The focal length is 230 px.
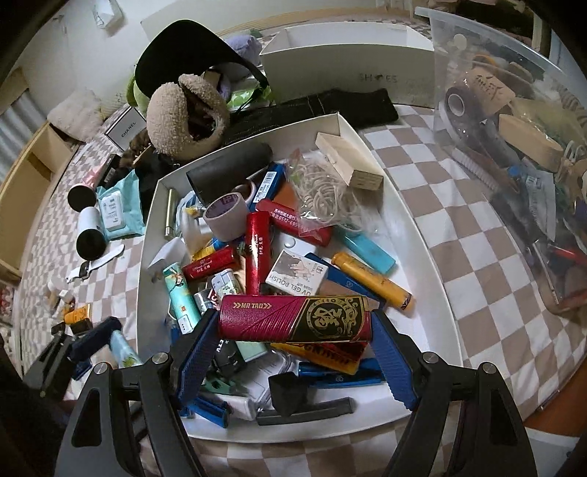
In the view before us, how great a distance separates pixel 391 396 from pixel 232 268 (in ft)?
0.590

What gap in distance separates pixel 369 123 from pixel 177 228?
307mm

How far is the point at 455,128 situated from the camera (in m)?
0.208

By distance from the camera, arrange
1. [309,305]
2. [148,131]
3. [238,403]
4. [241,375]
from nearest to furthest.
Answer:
[309,305] < [238,403] < [241,375] < [148,131]

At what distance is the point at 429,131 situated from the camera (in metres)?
0.266

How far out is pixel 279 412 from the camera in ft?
0.488

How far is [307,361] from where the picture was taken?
0.173 m

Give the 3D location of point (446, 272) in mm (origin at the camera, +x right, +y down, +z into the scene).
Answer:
(144, 19, 181)

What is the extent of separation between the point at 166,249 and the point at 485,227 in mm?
365

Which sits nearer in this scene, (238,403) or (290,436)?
(290,436)

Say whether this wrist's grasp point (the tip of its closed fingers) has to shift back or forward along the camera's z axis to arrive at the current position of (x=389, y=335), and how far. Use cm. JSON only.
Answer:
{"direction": "back", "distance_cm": 4.1}

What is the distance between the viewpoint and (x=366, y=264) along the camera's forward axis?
0.663 feet

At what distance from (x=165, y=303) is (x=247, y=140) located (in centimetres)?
22.5

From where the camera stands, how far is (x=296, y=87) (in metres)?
0.306

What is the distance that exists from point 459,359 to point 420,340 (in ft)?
0.178

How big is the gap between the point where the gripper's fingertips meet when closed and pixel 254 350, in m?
0.065

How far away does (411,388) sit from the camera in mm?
62

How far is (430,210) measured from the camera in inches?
8.37

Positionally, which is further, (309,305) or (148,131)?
(148,131)

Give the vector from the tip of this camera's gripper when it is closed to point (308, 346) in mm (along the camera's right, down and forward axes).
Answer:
(8, 33, 29)

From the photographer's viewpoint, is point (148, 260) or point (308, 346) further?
point (148, 260)

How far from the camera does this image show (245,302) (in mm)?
113

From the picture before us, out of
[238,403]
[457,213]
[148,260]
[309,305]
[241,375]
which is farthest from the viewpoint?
[148,260]

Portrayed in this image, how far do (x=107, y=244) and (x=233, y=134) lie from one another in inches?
12.32

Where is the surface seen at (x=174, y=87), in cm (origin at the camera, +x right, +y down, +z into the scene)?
(-18.6, -25.2, 24.0)

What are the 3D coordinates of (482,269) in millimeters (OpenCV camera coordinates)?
(188, 17, 170)

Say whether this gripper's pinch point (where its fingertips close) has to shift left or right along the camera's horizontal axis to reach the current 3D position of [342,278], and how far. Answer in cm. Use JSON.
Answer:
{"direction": "right", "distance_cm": 3.8}
